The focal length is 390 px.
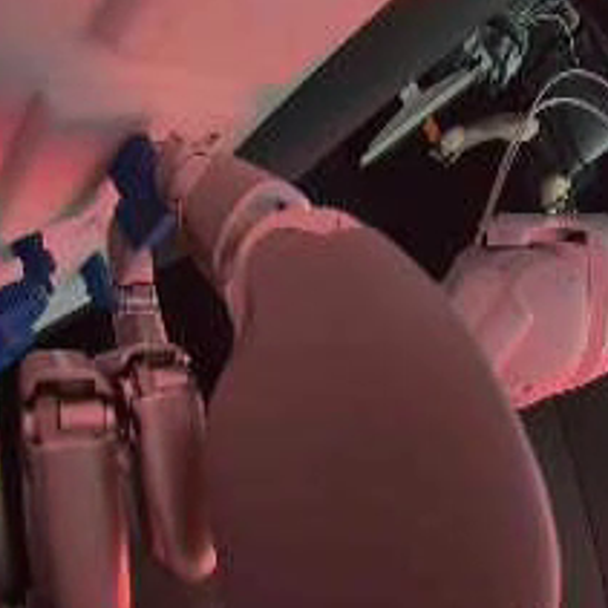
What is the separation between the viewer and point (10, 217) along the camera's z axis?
0.312 feet

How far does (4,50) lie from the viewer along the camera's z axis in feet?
0.183

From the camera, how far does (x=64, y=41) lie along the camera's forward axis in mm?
67

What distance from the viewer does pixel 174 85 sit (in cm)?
11.3

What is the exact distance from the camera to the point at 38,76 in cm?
6.9

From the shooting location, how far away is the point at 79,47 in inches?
2.82

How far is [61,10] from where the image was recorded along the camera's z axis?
0.060 m

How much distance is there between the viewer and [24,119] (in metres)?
0.076
